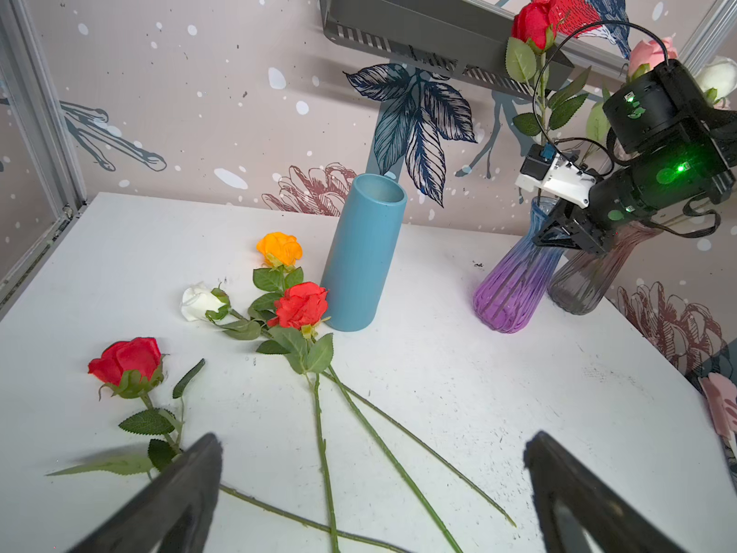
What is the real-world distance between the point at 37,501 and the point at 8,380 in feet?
0.44

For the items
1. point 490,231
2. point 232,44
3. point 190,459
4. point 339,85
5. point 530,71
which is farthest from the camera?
point 490,231

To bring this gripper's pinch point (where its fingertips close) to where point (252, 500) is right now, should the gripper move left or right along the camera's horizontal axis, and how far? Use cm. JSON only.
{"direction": "left", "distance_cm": 11.4}

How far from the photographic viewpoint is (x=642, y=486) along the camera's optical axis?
1.409 ft

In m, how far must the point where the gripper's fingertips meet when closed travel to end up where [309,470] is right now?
0.30

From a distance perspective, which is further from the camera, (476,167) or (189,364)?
(476,167)

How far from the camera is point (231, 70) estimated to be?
0.53 meters

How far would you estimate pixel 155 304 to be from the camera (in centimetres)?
44.2

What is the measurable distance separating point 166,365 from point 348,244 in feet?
0.86

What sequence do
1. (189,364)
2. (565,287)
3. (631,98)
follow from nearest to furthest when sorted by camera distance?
(631,98) < (189,364) < (565,287)

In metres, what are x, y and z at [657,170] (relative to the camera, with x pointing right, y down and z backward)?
(0.302, -0.104, -0.318)

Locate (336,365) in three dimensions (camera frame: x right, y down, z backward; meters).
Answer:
(-0.046, 0.118, -0.445)

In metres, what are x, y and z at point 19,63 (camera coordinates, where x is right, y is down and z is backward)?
(-0.496, -0.283, -0.440)

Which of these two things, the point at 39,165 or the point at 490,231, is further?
the point at 490,231

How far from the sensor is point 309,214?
0.73m

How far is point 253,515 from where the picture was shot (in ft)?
1.00

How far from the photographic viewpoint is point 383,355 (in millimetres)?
478

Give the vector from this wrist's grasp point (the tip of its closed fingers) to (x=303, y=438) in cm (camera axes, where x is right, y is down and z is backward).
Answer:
(-7.6, 12.6, -27.1)

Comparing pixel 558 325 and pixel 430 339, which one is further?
pixel 558 325

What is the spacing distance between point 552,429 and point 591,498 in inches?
18.77

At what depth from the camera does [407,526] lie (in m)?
0.33

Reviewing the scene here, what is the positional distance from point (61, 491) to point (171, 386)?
4.43 inches

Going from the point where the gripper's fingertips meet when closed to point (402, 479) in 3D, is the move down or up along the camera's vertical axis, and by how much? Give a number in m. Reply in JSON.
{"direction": "down", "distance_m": 0.168}

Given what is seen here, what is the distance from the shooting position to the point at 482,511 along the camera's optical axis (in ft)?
1.17

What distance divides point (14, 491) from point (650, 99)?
69.0cm

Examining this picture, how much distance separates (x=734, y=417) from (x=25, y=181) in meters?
1.23

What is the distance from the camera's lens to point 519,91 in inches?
19.50
